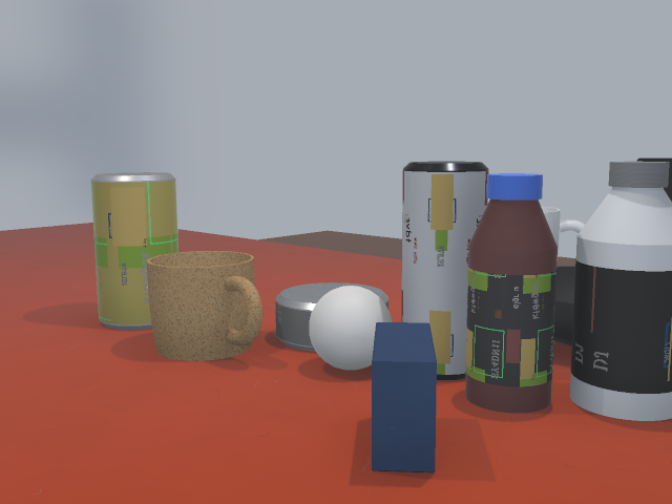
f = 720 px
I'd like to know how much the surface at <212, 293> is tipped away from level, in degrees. 89
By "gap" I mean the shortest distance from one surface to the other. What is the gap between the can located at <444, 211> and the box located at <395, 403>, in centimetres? 5.9
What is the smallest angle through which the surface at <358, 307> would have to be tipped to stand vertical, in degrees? 43
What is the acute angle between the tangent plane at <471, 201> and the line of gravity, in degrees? 0
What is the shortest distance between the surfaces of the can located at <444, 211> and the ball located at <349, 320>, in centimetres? 0.6
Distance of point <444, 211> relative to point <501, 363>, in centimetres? 9.6
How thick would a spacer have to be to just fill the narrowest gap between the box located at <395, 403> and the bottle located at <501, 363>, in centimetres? 3.4
